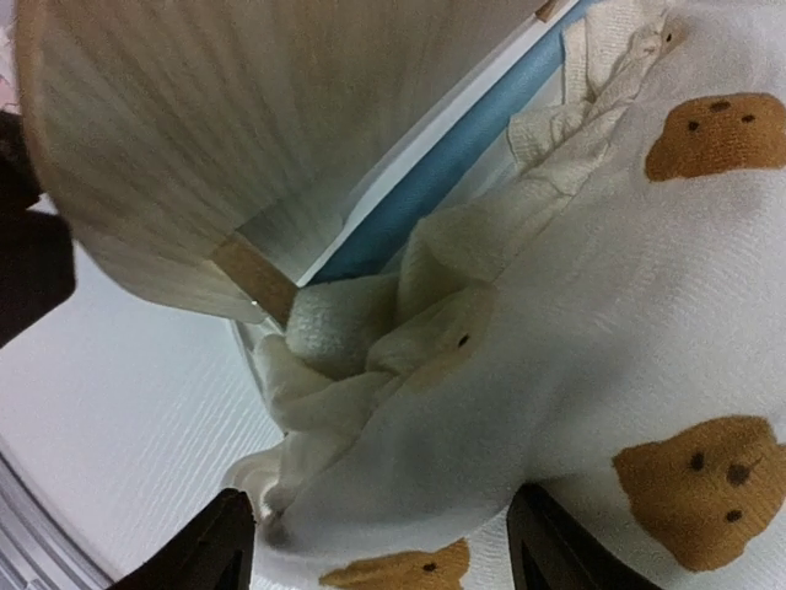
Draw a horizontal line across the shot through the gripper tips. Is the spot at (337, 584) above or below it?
The spot at (337, 584) appears below the gripper tips in the shot.
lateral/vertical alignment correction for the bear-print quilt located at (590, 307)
Aiming the tool tip at the bear-print quilt located at (590, 307) without moving forward requires 3.9 centimetres to the right and 5.4 centimetres up.
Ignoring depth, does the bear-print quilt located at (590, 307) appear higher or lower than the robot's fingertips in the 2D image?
In the 2D image, the bear-print quilt located at (590, 307) appears higher than the robot's fingertips.
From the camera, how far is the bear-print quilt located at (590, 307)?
The bear-print quilt located at (590, 307) sits 7.2 centimetres from the camera.
